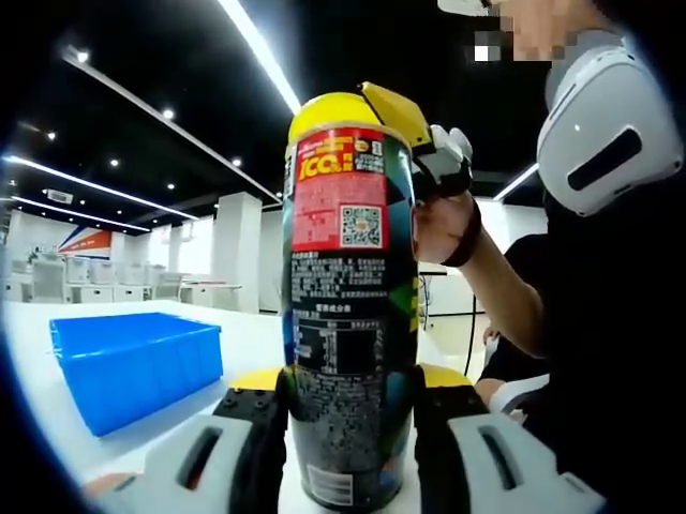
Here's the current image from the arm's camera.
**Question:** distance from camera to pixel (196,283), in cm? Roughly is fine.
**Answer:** 261 cm

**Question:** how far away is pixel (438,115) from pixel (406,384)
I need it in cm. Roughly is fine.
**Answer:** 315 cm

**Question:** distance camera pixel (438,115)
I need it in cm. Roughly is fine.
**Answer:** 231 cm

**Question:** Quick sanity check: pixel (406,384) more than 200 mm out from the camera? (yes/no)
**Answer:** No

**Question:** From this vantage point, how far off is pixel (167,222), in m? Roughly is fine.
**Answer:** 5.05 m

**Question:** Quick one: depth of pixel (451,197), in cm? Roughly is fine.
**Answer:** 20 cm

